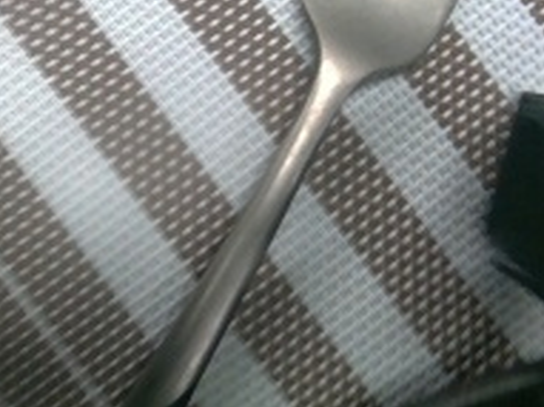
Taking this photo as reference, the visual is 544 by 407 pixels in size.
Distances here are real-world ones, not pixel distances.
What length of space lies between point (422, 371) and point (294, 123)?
4.4cm

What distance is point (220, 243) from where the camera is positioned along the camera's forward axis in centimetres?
9.7

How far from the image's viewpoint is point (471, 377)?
104 mm

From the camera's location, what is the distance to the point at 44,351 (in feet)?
0.301

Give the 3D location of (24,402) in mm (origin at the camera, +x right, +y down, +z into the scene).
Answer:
(-38, 31, 91)

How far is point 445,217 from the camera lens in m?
0.104

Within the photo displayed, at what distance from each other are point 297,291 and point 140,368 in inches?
1.07

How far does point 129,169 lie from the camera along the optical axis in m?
0.094

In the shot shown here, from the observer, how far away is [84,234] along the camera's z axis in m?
0.093

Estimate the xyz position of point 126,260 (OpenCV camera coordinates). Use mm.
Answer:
(-23, 9, 94)

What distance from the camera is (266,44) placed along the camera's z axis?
98mm

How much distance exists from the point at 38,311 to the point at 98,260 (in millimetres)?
12

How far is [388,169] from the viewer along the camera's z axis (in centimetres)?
10.3

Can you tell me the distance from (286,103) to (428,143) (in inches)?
0.93

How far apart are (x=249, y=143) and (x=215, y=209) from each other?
0.012 meters

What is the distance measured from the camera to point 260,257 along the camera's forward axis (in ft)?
0.316

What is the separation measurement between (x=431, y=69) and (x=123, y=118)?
5.0cm

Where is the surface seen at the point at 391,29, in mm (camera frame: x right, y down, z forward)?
(18, -28, 101)
